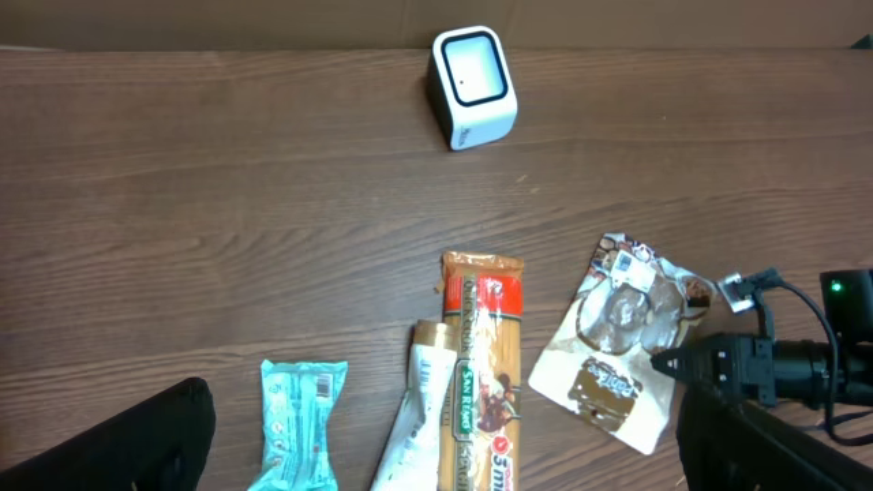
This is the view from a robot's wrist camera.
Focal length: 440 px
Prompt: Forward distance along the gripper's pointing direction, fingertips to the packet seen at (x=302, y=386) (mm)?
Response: 258 mm

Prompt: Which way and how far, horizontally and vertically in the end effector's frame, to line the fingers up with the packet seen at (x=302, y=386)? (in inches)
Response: 5.3 in to the left; 9.5 in down

